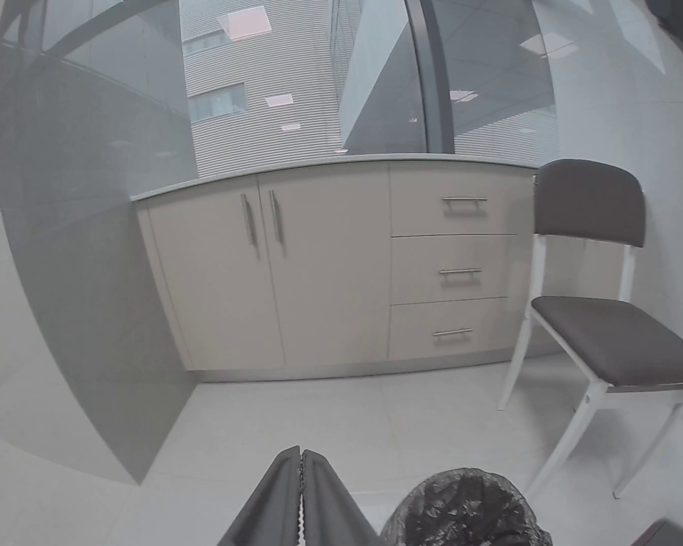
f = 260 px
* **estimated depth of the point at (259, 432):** 72.6 centimetres.
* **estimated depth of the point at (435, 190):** 77.5 centimetres.
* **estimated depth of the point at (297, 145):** 117.6 centimetres.
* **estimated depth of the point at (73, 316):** 40.3 centimetres.
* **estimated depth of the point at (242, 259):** 78.1 centimetres.
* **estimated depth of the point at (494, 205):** 79.9 centimetres.
